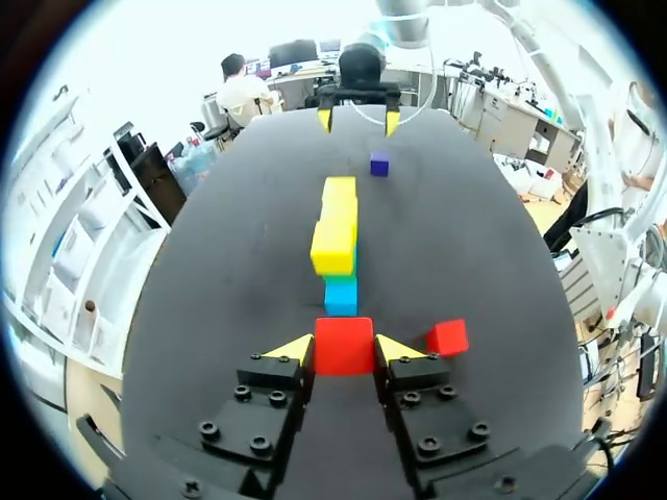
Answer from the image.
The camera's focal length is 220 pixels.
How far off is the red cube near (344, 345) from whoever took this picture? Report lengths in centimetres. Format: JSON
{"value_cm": 10.4}
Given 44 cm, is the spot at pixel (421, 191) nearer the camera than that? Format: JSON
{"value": true}
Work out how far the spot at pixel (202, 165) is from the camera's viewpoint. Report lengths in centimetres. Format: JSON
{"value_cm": 155.5}
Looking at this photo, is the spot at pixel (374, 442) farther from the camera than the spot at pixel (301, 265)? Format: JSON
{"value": false}
